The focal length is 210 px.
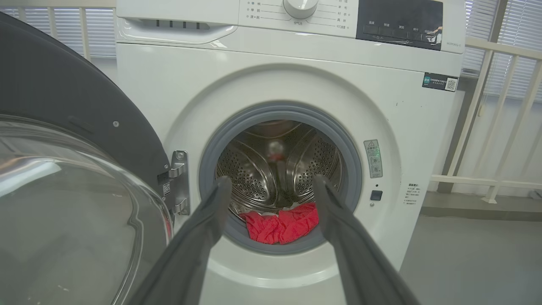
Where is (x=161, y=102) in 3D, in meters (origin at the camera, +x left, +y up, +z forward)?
(0.196, 0.110, 0.361)

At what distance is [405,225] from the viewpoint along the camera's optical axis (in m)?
0.442

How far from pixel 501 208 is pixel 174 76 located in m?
2.145

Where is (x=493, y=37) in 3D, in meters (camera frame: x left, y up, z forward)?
(-1.413, 0.812, 1.200)

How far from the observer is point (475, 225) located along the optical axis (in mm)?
1280

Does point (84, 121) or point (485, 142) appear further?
point (485, 142)

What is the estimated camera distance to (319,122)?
1.280 ft

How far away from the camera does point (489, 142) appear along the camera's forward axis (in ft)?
4.447

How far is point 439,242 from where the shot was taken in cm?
108.9

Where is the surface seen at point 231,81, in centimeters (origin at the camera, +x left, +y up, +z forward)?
(7.3, 14.9, 36.7)

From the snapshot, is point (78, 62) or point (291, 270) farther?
point (291, 270)

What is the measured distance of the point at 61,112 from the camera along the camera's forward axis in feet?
0.654

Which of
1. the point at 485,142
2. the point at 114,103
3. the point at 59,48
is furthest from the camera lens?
the point at 485,142

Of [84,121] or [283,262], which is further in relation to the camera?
[283,262]

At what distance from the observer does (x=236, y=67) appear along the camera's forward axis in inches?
13.72

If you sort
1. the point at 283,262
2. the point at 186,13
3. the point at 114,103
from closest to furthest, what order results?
the point at 114,103, the point at 186,13, the point at 283,262

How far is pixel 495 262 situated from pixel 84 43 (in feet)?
7.814

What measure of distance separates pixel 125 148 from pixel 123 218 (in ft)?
0.311

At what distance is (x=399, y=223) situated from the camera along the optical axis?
44.0cm

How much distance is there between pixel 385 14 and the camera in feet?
1.096

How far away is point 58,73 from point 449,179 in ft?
6.460

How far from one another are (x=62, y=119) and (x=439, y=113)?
1.836 feet

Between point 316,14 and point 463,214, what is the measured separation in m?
1.726
